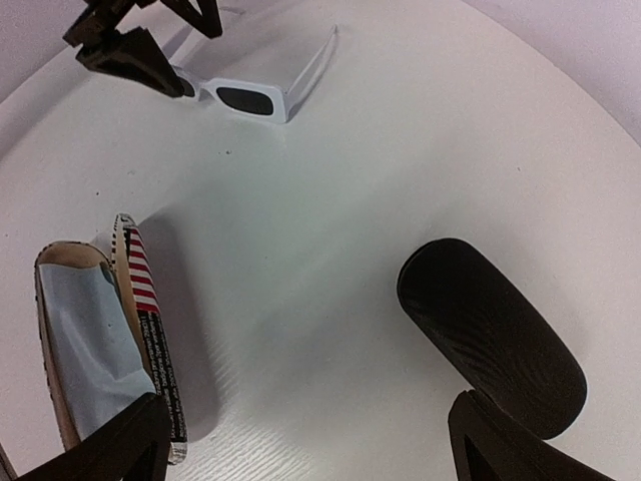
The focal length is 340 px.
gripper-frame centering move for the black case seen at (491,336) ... 106 mm right, 42 mm down
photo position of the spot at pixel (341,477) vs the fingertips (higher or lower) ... lower
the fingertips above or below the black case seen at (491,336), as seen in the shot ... below
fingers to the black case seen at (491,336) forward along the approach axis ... 75 mm
